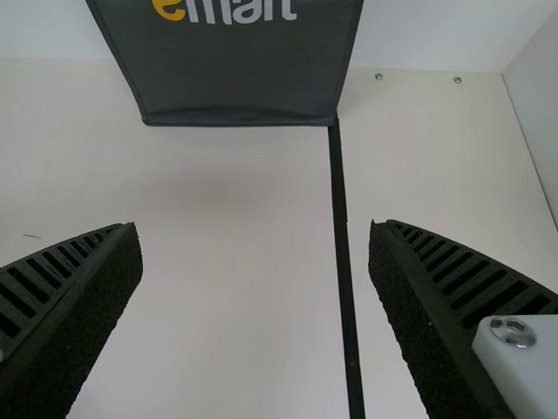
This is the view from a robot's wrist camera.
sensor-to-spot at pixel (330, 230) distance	18.3 inches
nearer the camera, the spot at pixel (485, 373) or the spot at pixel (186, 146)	the spot at pixel (485, 373)
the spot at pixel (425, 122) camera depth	21.7 inches
